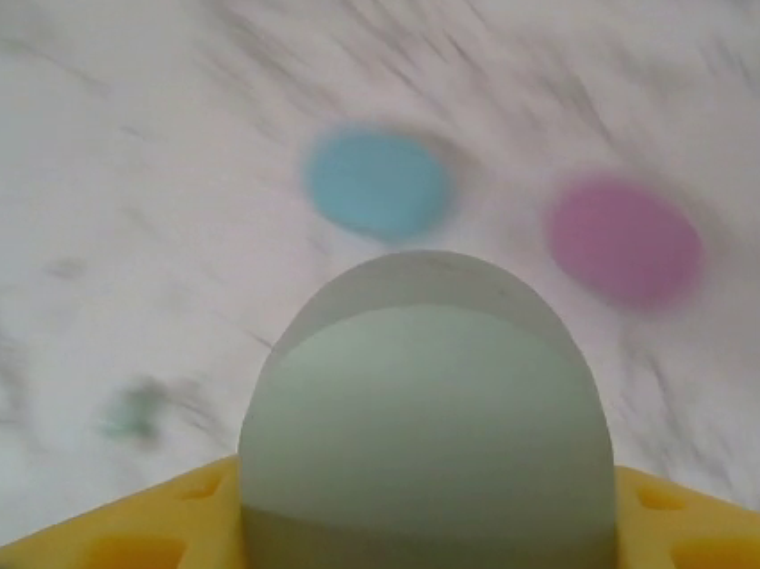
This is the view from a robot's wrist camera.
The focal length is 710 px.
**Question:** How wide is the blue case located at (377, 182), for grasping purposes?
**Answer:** 1.7 inches

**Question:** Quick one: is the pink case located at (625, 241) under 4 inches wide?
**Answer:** yes

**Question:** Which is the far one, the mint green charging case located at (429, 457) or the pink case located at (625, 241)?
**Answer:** the pink case

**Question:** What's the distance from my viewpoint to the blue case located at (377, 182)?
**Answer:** 11.2 inches

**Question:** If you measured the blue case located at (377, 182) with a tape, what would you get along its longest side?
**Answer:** 2.4 inches

